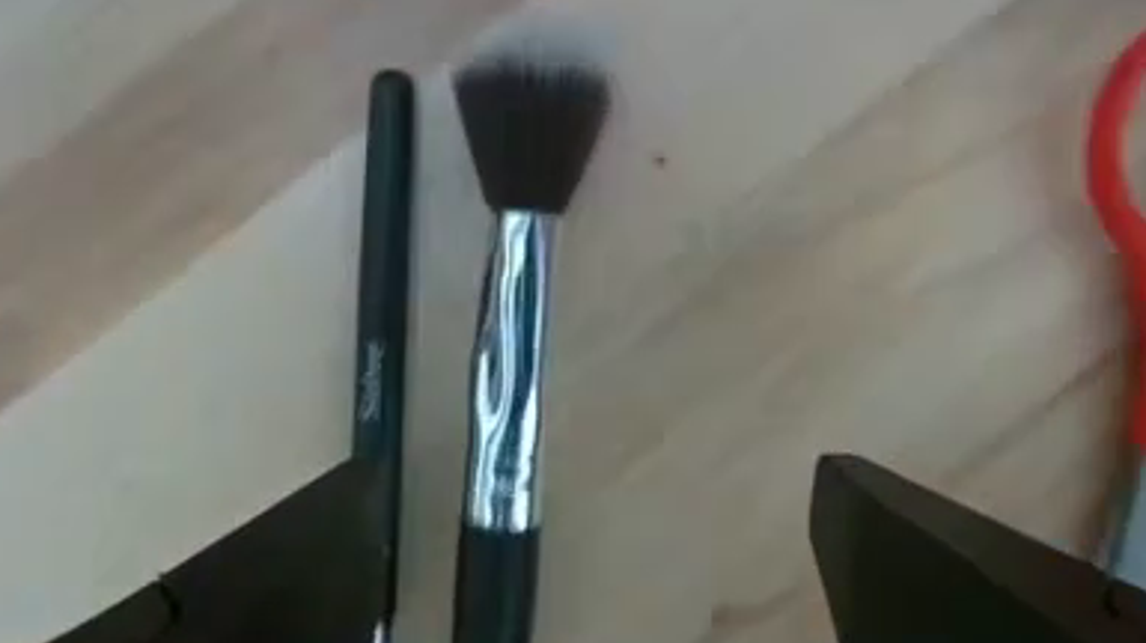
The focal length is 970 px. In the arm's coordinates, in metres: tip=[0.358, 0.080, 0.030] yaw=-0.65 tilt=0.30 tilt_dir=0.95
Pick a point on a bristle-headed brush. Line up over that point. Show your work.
Bristle-headed brush: at (510, 343)
Going straight down, the gripper lands at: (598, 435)
Offset right in the image ≈ -0.012 m
Offset up in the image ≈ 0.015 m
Image right, in the arm's axes = (cos(yaw), sin(yaw)) = (cos(-0.65), sin(-0.65)) = (0.796, -0.605)
Image up, in the arm's axes = (-sin(yaw), cos(yaw)) = (0.605, 0.796)
Move = offset right * image right + offset up * image up = -0.012 * (0.796, -0.605) + 0.015 * (0.605, 0.796) = (0.000, 0.019) m
Goal = tip + move = (0.358, 0.080) + (0.000, 0.019) = (0.358, 0.099) m
Length of the move = sqrt(0.000^2 + 0.019^2) = 0.019 m
Lined up before the move (within 0.02 m)? 0.019 < 0.02, so yes
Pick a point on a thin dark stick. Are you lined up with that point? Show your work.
Thin dark stick: at (376, 287)
Going straight down, the gripper lands at: (598, 435)
Offset right in the image ≈ -0.033 m
Offset up in the image ≈ 0.023 m
Image right, in the arm's axes = (cos(yaw), sin(yaw)) = (cos(-0.65), sin(-0.65)) = (0.796, -0.605)
Image up, in the arm's axes = (-sin(yaw), cos(yaw)) = (0.605, 0.796)
Move = offset right * image right + offset up * image up = -0.033 * (0.796, -0.605) + 0.023 * (0.605, 0.796) = (-0.012, 0.038) m
Goal = tip + move = (0.358, 0.080) + (-0.012, 0.038) = (0.346, 0.118) m
Length of the move = sqrt((-0.012)^2 + 0.038^2) = 0.040 m
Lined up (within 0.02 m)? 0.040 >= 0.02, so no
